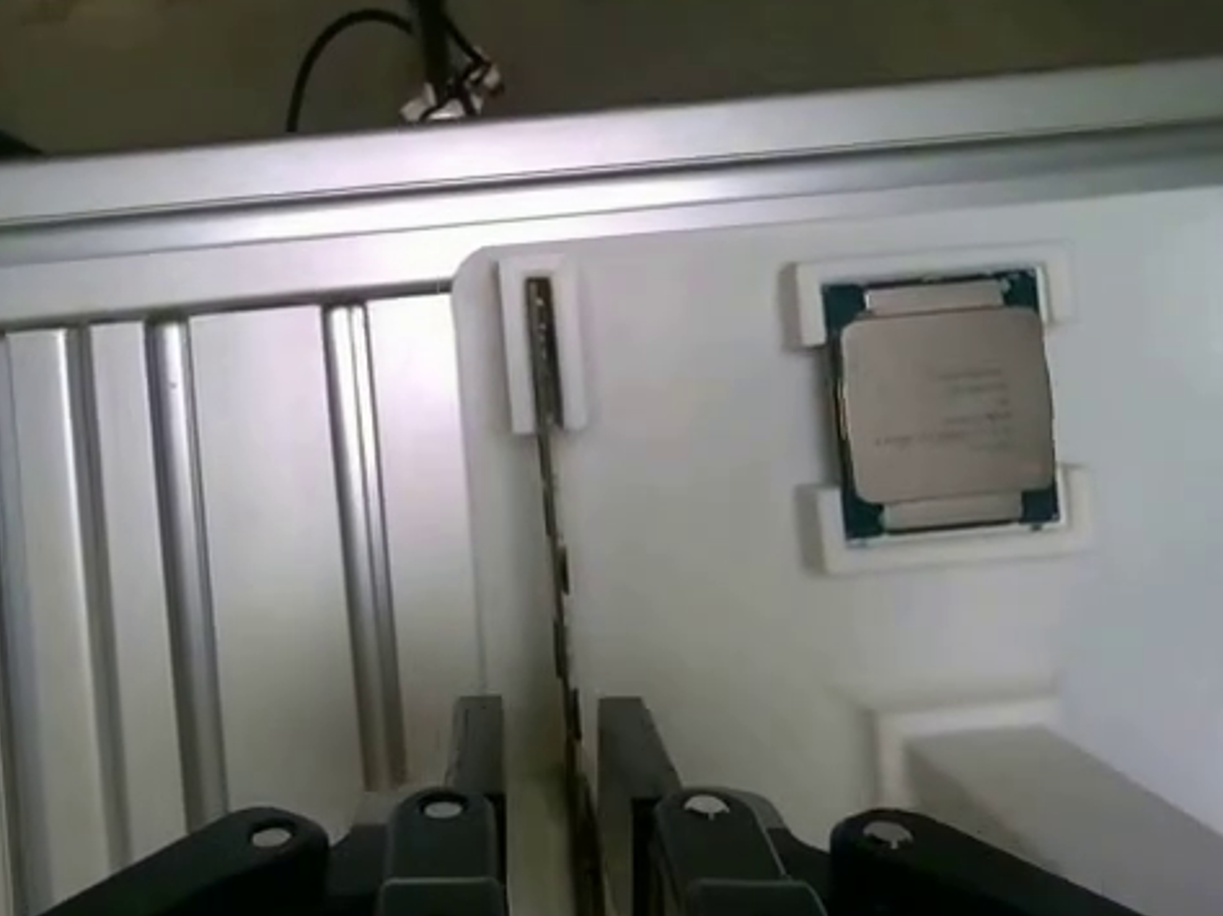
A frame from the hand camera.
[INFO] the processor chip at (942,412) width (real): 4.4 centimetres.
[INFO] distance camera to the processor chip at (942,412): 20.4 centimetres.
